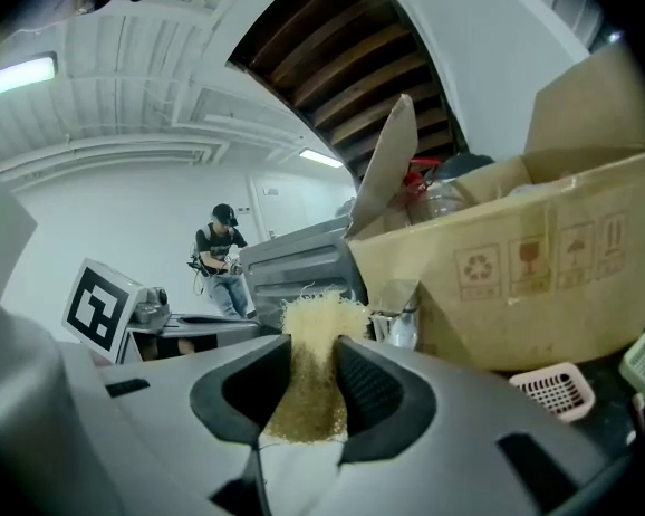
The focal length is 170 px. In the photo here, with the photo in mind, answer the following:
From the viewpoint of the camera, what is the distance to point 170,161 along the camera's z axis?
1404mm

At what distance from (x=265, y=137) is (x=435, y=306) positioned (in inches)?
96.91

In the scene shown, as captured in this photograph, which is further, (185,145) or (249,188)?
(249,188)

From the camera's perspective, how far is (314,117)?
134.2 cm

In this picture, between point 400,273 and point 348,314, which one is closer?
point 348,314

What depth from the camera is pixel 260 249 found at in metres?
0.585

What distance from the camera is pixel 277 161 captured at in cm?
256.9

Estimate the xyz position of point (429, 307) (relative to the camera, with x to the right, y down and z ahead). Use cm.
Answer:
(14.7, 6.8, 20.8)

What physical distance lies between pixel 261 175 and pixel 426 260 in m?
2.816

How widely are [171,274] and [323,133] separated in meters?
2.157

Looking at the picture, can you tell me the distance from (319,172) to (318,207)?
824 millimetres

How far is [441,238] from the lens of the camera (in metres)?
0.169

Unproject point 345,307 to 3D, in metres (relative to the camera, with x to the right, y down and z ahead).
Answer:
(0.017, 0.036, 0.120)

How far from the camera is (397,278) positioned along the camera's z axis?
226 mm

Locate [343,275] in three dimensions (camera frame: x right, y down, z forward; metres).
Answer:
(0.056, 0.047, 0.452)

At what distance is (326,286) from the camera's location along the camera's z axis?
1.594ft

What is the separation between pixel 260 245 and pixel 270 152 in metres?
2.466

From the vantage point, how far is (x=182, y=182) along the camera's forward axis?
5.069ft

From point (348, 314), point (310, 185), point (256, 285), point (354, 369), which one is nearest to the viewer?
point (354, 369)

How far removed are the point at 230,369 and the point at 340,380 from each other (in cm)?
7.4

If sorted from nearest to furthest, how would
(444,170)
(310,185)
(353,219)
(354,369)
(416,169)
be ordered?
(354,369) → (353,219) → (416,169) → (444,170) → (310,185)

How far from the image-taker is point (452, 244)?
0.162 meters

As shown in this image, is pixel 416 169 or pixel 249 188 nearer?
pixel 416 169
